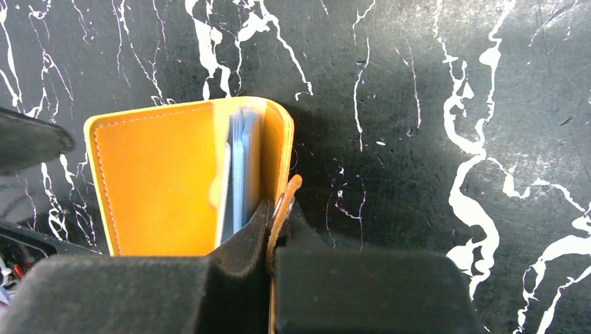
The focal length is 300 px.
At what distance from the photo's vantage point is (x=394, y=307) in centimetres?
3.0

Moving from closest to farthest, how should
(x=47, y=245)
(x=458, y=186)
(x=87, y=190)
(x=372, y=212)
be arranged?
(x=458, y=186), (x=372, y=212), (x=87, y=190), (x=47, y=245)

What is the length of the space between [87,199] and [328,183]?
0.731ft

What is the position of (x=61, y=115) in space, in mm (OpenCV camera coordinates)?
(-189, -44, 241)

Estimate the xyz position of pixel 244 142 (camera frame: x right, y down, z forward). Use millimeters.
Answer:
(-20, -11, 120)

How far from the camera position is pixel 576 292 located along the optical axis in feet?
0.46

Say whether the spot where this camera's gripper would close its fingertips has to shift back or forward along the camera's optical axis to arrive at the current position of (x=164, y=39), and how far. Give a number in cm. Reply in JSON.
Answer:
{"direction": "forward", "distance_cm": 3.2}

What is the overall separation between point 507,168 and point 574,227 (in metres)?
0.04

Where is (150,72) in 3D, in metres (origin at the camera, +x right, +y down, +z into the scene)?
(-0.093, -0.063, 0.192)

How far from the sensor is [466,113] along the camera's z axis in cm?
13.3

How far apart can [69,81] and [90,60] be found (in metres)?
0.03

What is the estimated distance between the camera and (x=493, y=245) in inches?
5.74

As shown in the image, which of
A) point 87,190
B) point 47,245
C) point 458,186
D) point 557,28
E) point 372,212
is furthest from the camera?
point 47,245

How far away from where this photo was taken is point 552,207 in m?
0.13

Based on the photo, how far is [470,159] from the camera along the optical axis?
138 millimetres

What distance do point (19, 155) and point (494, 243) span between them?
0.24 metres

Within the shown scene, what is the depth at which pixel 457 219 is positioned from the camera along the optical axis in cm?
14.9

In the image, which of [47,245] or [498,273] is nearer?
[498,273]

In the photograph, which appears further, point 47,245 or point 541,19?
point 47,245

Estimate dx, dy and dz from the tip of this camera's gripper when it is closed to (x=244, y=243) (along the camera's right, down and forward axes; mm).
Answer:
(-7, 4, -62)

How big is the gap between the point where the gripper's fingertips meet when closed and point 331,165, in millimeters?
37

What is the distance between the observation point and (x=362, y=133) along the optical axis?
0.504 feet

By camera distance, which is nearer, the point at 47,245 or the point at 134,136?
the point at 134,136

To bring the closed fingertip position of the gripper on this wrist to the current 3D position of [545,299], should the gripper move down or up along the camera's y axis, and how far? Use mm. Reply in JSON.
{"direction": "down", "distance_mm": 45}

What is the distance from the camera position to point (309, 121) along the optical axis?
162 millimetres

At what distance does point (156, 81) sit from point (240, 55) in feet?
0.21
